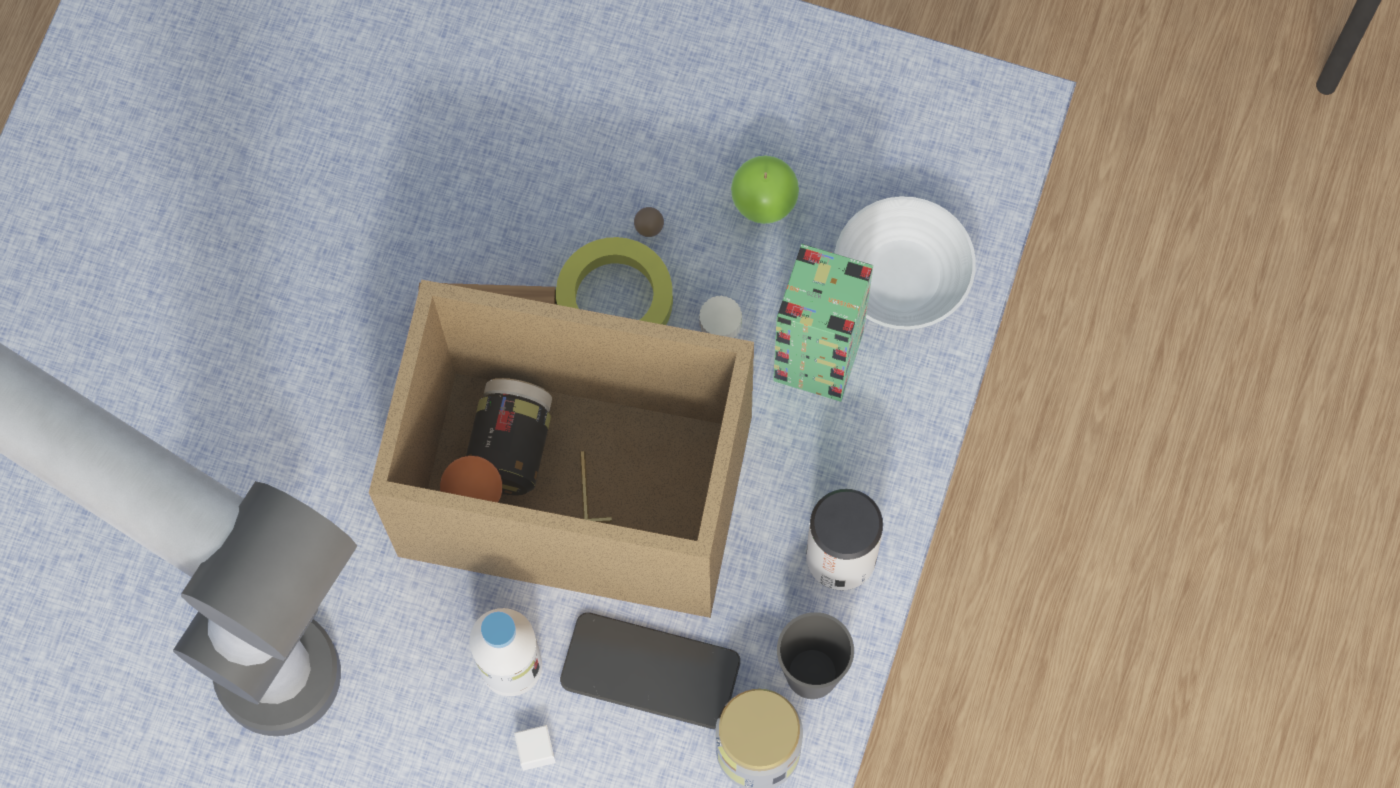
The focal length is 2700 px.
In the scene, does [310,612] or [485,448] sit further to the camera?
[485,448]

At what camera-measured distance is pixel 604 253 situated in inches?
102.60

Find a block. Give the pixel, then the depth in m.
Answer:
(534, 747), 2.451 m

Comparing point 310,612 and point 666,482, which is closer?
point 310,612

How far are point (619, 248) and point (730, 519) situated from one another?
28.8cm

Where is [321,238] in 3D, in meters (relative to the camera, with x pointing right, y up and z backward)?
(-0.370, 0.152, -2.639)

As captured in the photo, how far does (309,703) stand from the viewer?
96.89 inches

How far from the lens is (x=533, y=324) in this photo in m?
2.40

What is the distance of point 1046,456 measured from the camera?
3.53m

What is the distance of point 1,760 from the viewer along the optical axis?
2.48 m

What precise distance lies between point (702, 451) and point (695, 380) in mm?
122

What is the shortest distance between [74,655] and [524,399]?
18.96 inches

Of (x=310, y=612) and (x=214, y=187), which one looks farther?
(x=214, y=187)

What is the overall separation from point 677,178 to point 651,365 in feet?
0.92

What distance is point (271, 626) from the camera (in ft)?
6.16

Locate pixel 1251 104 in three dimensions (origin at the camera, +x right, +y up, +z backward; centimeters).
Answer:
(75.1, 39.4, -367.9)

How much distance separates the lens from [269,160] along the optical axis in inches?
104.94

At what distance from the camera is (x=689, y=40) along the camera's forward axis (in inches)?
106.36
